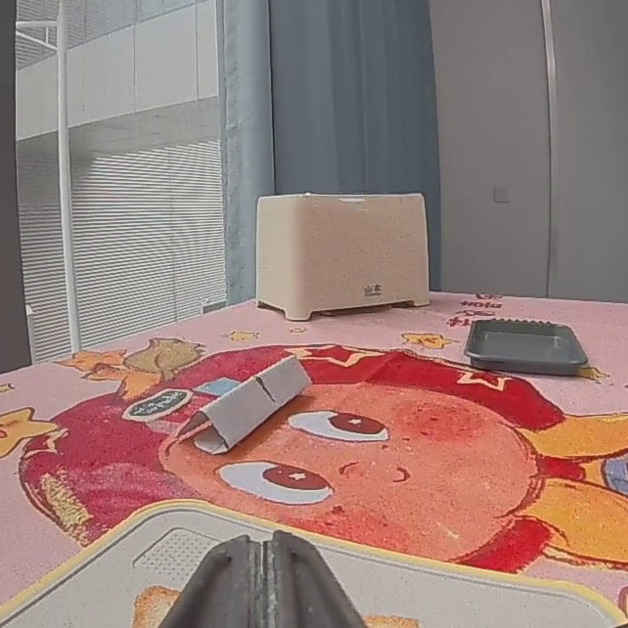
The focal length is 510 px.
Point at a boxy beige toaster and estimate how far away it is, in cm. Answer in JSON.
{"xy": [327, 250], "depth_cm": 64.7}
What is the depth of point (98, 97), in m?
1.03
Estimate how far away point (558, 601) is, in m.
0.14
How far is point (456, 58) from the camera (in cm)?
248.5
